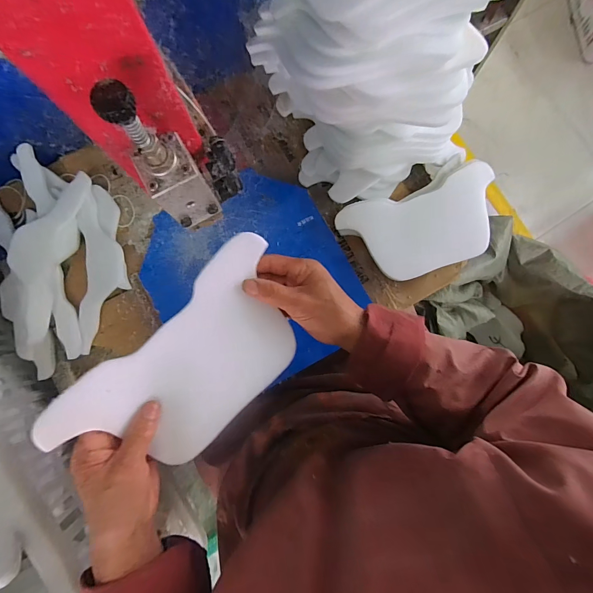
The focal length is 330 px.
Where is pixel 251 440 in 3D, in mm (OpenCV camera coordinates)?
(-73, 241, 551)

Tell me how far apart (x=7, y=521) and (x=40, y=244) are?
1.135 ft

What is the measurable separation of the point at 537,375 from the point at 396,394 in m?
0.141

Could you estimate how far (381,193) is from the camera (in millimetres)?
535

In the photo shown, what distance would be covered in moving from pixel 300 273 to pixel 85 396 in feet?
0.746

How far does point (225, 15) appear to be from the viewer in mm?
493

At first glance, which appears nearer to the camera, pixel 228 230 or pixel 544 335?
pixel 228 230

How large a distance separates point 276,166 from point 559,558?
1.838 ft

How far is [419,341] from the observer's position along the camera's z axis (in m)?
0.336

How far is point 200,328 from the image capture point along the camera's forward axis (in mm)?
345

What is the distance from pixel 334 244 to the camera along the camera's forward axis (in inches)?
20.96

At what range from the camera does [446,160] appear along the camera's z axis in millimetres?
545

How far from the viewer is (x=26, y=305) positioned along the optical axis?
47.8cm

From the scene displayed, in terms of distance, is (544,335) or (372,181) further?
(544,335)

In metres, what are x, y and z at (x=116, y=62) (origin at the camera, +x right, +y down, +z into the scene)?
(-0.088, -0.115, 0.169)

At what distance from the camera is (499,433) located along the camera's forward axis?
0.283m

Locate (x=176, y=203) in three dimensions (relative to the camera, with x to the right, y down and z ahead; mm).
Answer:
(-84, -66, 242)

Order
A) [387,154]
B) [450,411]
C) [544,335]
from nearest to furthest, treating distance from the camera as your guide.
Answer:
[450,411]
[387,154]
[544,335]

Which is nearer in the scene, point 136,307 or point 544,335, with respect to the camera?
point 136,307

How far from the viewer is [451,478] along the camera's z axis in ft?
0.781

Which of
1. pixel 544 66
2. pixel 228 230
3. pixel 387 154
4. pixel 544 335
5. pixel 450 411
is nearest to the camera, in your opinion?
pixel 450 411

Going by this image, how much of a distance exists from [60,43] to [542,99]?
1715mm

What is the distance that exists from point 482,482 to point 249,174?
51.4cm
